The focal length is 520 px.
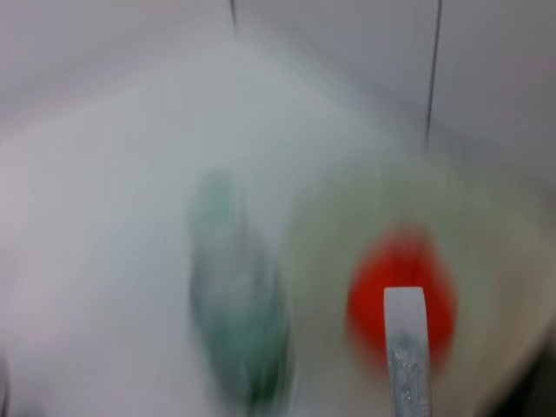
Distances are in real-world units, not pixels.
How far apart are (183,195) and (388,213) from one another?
20.4 centimetres

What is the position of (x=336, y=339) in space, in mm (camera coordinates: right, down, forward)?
(41, 100, 407)

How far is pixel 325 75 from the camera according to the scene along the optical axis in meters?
0.629

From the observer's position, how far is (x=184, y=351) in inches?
16.39

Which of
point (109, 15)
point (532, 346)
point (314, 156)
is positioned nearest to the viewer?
point (532, 346)

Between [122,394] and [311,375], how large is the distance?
143 mm

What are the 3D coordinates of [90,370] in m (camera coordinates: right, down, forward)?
(-0.151, 0.126, 0.415)

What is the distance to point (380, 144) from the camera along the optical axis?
0.541 metres

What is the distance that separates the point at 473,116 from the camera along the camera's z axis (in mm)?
529

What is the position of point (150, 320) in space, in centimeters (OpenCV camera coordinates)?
(-11.1, 9.2, 43.9)

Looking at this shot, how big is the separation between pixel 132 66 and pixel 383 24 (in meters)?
0.324

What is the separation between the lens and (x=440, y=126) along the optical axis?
0.546 meters

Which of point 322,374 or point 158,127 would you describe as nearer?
point 322,374

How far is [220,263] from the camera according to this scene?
46.3cm

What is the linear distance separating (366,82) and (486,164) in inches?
7.00

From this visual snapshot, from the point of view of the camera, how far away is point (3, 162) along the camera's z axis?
59.4 centimetres

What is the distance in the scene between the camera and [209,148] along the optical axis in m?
0.571

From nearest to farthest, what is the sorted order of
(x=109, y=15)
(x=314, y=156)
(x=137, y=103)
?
(x=314, y=156) → (x=137, y=103) → (x=109, y=15)

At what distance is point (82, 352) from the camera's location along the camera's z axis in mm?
426

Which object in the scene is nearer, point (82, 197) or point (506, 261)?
point (506, 261)

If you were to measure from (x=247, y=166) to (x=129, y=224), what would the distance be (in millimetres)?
131

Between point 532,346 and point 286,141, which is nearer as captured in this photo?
point 532,346

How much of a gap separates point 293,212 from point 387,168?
0.103 m
